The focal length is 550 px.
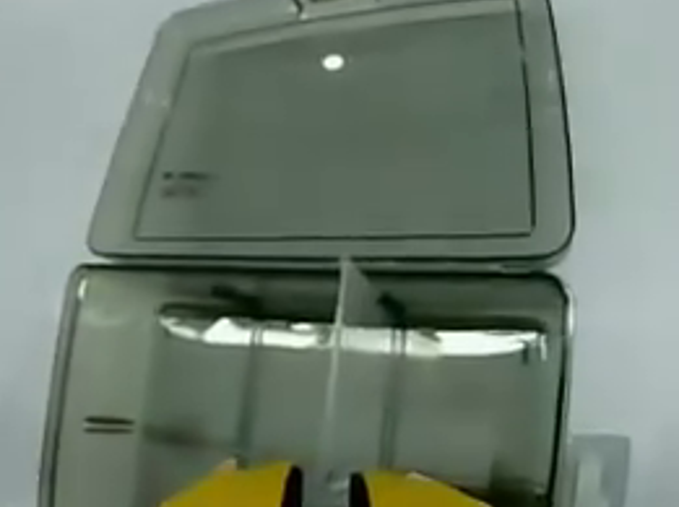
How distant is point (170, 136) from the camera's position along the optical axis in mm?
206

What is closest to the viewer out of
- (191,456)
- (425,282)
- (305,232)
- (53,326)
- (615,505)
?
(615,505)

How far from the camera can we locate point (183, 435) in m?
0.196

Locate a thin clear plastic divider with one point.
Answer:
(336,352)

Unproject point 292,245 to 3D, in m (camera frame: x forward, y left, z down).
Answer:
(0.168, 0.014, -0.002)

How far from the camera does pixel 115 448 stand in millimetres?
191

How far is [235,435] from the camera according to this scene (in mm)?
189

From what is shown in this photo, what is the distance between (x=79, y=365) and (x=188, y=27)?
0.480 ft

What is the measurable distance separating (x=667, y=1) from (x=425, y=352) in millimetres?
167

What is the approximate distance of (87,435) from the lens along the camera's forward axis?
177 mm

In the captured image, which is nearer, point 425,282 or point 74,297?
point 425,282

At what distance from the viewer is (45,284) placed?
248 mm

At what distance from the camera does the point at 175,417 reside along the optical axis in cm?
19.9

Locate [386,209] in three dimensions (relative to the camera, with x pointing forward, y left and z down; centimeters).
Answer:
(16.4, -1.4, -1.3)

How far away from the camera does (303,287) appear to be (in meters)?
0.163

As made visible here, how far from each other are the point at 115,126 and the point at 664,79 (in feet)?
0.822

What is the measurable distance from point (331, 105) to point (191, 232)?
66mm

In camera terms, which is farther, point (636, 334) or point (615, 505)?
point (636, 334)

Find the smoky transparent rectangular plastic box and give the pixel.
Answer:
(68,419)
